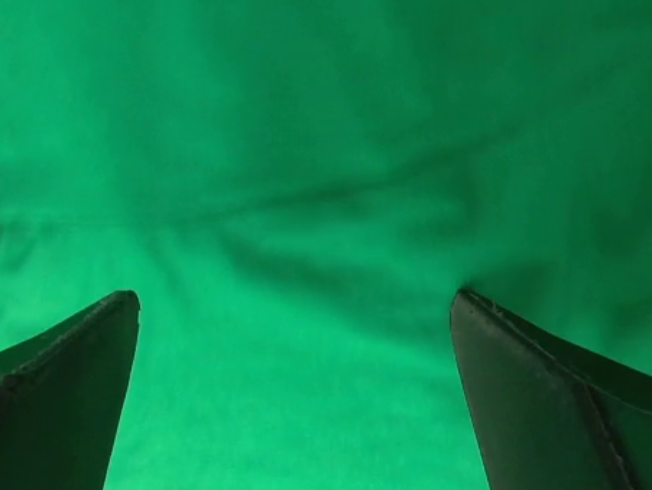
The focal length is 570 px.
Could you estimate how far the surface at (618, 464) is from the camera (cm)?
~7.5 cm

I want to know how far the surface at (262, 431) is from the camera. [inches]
~8.2 in

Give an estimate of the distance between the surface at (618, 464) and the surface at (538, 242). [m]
~0.076 m

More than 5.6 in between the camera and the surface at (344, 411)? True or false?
True

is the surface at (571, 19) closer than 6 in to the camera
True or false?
True

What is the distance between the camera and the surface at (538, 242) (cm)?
~14.4 cm

